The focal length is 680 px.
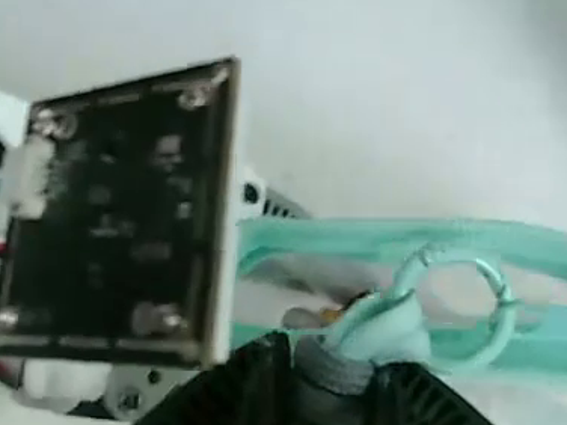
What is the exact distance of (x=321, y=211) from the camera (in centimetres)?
40.4

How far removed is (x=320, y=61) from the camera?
462 mm

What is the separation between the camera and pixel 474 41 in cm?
49.7

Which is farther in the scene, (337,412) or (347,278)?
(347,278)

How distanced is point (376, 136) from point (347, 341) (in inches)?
12.70

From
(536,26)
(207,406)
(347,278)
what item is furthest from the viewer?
(536,26)

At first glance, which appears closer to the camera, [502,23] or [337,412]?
[337,412]

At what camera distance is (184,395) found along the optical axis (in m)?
0.113

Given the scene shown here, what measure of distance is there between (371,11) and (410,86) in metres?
0.068

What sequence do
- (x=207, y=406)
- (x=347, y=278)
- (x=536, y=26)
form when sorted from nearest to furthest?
(x=207, y=406)
(x=347, y=278)
(x=536, y=26)

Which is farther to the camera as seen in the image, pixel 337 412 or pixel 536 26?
pixel 536 26

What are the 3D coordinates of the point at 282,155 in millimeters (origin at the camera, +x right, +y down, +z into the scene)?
(0, -35, 420)

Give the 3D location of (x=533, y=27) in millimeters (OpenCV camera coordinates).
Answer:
(190, -141, 514)

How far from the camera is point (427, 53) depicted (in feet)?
1.585

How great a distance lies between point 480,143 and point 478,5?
0.421ft

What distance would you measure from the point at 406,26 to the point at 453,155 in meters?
0.110

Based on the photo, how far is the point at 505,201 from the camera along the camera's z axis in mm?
433

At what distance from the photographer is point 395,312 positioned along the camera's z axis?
13.5cm

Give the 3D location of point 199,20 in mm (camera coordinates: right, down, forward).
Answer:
(-54, -126, 462)

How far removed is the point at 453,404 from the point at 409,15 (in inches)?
16.97

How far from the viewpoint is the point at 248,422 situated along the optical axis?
0.108 meters

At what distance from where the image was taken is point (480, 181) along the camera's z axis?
1.434 feet

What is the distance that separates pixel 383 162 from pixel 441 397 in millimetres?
330
